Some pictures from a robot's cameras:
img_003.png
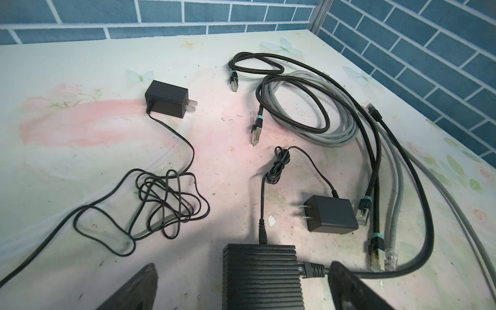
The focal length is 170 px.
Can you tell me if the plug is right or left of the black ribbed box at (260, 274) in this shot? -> Left
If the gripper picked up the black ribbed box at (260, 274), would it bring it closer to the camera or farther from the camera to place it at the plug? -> Farther
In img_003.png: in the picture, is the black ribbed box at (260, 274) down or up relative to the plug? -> Down
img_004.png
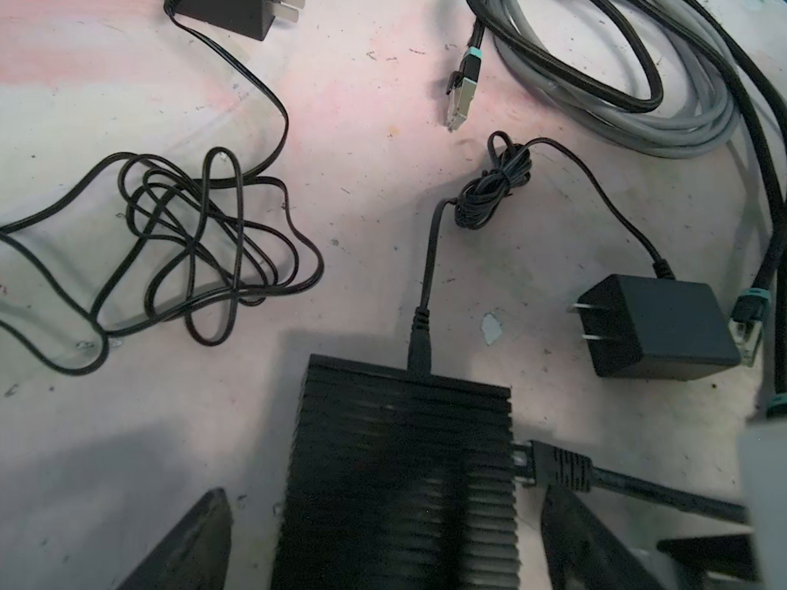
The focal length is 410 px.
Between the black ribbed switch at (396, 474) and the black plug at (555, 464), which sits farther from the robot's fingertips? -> The black plug
